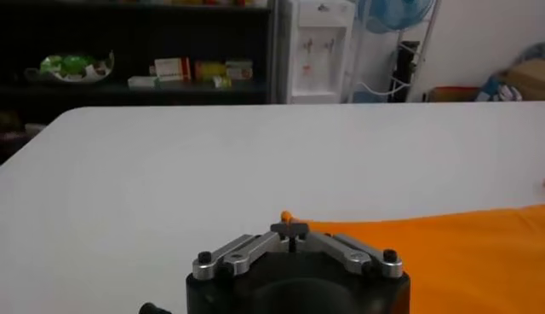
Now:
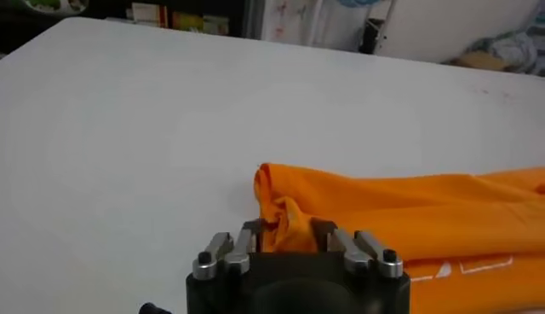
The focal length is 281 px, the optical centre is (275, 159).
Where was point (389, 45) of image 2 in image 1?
[427, 67]
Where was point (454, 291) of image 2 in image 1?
out of view
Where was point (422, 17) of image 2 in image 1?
[462, 32]
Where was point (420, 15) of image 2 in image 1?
[459, 31]
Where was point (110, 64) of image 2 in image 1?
[103, 184]
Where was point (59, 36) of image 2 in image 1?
[47, 142]
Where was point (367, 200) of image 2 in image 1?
out of view
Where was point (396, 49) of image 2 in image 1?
[435, 70]
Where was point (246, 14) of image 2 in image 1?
[270, 55]
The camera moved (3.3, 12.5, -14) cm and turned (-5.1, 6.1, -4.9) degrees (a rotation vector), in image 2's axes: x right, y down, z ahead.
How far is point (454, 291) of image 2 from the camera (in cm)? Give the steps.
In image 1: out of view, so can't triangulate
Depth by eye: about 24.1 cm
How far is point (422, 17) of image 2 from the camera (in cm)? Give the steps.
In image 1: (462, 32)
Lens distortion: small
Corrected for the turn = (462, 32) rotated by (5.1, -6.1, 4.9) degrees = (439, 25)
Shift in x = 439 - 422 = 17 px
Pixels from centre = 439 - 275 = 164 px
Depth = (focal length * move right - pixels from centre * move ahead) / shift = (281 * 3.3 - 164 * (-14)) / 17 = (927.3 - (-2296)) / 17 = 3223.3 / 17 = 189.6 cm
